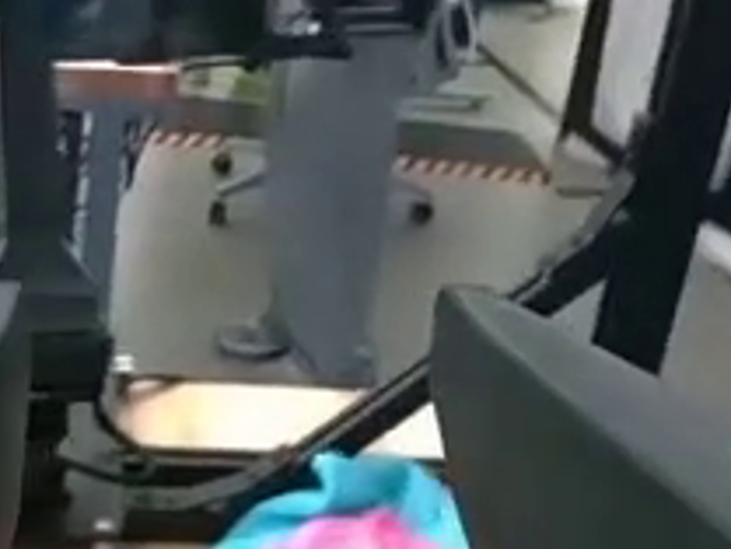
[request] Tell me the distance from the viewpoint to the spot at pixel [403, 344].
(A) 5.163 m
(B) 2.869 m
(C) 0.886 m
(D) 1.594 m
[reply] (B)
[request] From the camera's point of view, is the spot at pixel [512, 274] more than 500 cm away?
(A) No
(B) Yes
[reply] (A)
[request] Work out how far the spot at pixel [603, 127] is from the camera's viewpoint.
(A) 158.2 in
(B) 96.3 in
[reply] (A)
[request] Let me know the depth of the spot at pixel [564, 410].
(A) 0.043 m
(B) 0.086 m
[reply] (B)
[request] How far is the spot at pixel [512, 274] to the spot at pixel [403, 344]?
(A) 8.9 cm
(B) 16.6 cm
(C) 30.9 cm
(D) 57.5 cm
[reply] (D)
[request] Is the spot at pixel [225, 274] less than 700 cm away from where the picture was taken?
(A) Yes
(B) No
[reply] (A)
